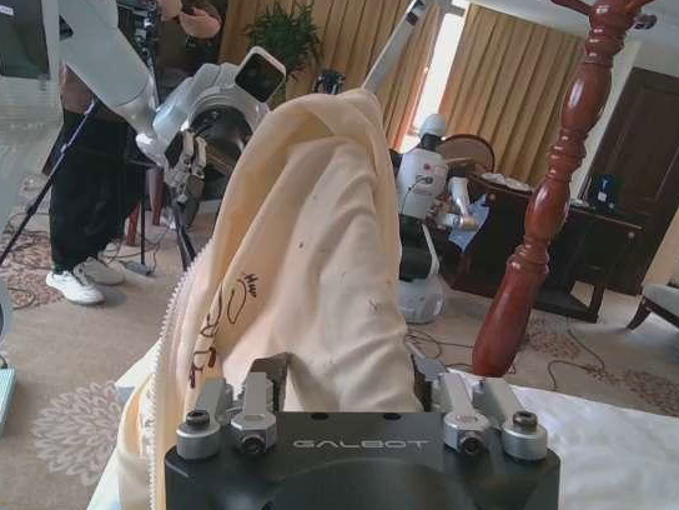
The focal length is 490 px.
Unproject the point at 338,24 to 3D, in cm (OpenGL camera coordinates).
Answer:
(-0.8, 217.3, -460.3)

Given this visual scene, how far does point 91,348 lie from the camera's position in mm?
1740

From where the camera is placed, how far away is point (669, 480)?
2.595 feet

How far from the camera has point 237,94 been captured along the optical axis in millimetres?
507

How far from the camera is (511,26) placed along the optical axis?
4.778 meters

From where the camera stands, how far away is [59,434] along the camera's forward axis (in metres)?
1.326

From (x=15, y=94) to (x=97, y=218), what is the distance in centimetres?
177.3

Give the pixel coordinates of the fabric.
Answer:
(302, 279)

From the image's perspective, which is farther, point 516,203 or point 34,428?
point 516,203

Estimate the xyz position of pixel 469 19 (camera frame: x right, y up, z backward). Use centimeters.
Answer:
(125.4, 226.9, -474.2)

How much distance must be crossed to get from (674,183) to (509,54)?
197.1 cm

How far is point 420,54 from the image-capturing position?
4.775m

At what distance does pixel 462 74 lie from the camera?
4.867m

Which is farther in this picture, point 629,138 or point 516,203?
point 629,138

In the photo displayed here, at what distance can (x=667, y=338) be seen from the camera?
3861 millimetres

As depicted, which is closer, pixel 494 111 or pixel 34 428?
pixel 34 428

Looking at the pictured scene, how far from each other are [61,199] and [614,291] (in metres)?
4.920

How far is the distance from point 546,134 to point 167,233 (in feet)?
12.896
